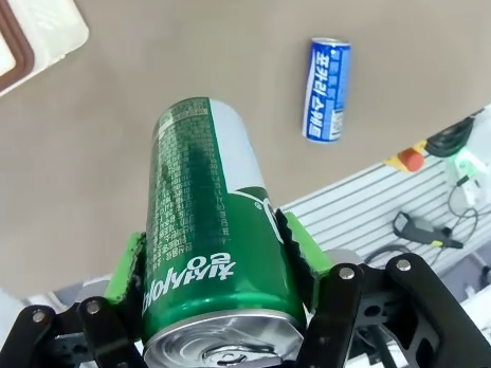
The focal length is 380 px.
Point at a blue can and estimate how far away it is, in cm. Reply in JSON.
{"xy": [327, 90], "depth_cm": 45.9}
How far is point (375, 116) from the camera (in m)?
0.525
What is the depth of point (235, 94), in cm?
50.8
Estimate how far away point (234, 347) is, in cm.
9.8
